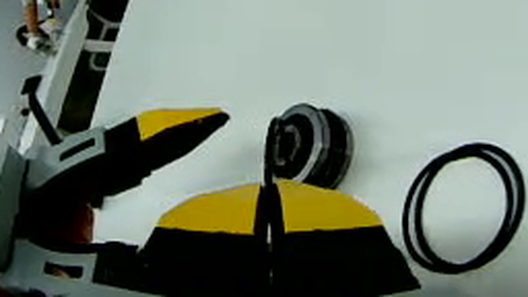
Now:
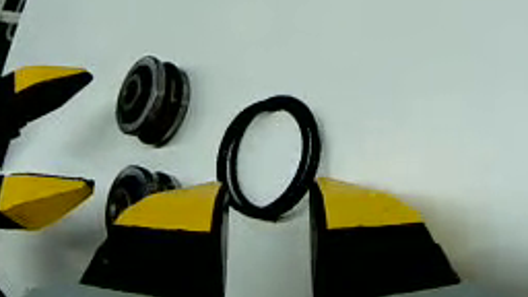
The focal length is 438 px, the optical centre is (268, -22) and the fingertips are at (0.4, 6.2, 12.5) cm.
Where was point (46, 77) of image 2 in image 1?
[175, 121]
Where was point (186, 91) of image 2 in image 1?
[350, 140]
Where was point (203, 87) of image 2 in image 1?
[368, 134]
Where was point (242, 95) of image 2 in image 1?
[423, 143]
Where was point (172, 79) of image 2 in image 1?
[334, 128]
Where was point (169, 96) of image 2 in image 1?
[334, 147]
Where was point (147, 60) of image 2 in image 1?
[302, 109]
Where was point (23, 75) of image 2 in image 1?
[147, 120]
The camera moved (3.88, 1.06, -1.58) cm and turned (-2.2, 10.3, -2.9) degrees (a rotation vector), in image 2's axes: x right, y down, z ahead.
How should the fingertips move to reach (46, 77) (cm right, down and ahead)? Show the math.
Same point in image 1: (175, 121)
Lens distortion: too large to triangulate
Depth: about 22.3 cm
Right of the camera: about -12.7 cm
Down from the camera: about 5.7 cm
Offset = (right, down, depth) - fingertips = (-12.7, 5.7, 22.3) - (0.4, 6.2, 12.5) = (-13.1, -0.5, 9.8) cm
Is that point where the fingertips would close? no
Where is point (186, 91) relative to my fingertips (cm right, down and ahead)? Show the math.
Same point in image 1: (350, 140)
Lens distortion: too large to triangulate
Depth: about 20.3 cm
Right of the camera: about -3.9 cm
Down from the camera: about 5.5 cm
Offset = (right, down, depth) - fingertips = (-3.9, 5.5, 20.3) - (0.4, 6.2, 12.5) = (-4.3, -0.7, 7.8) cm
Is that point where the fingertips would close? no
